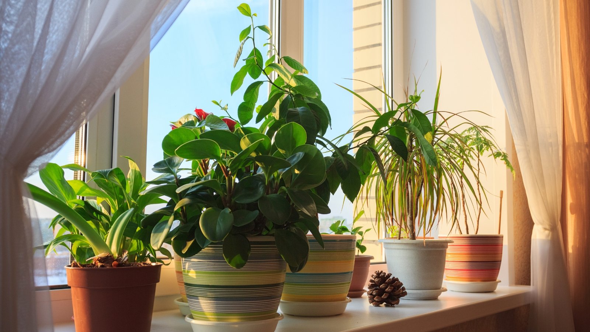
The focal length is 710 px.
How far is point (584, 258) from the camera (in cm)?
198.7
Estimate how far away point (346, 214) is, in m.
2.001
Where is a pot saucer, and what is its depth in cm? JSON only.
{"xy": [234, 325], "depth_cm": 105.7}
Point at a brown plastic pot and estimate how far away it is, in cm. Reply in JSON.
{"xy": [113, 297], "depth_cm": 101.1}
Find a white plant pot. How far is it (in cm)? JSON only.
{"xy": [417, 265], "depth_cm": 164.4}
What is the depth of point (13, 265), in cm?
86.3
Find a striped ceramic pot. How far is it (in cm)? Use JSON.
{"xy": [235, 283], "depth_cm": 105.6}
